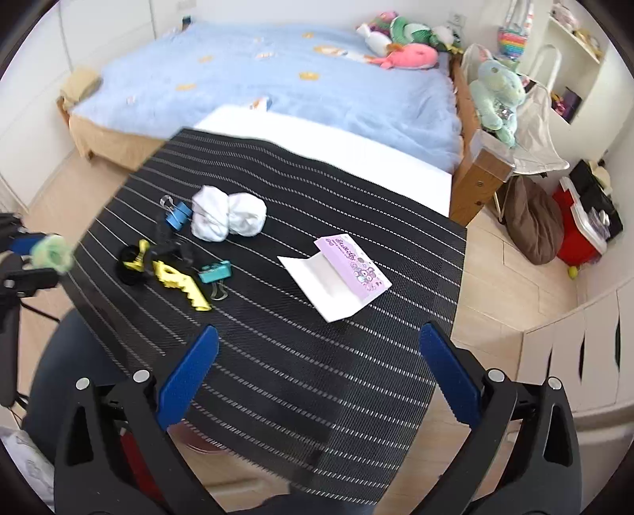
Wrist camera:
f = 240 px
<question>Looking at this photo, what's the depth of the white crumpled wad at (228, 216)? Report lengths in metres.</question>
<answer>Estimated at 0.198 metres.</answer>
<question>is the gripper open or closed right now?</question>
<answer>The gripper is open, with its jaws wide apart.</answer>
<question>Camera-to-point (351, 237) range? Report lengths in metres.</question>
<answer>Looks like 0.231 metres.</answer>
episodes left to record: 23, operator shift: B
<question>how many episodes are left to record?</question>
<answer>23 episodes</answer>
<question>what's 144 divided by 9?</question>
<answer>16</answer>
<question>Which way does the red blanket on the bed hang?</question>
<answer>The blanket on the bed is light blue, not red.</answer>
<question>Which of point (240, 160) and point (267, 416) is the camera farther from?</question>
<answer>Probably point (240, 160).</answer>
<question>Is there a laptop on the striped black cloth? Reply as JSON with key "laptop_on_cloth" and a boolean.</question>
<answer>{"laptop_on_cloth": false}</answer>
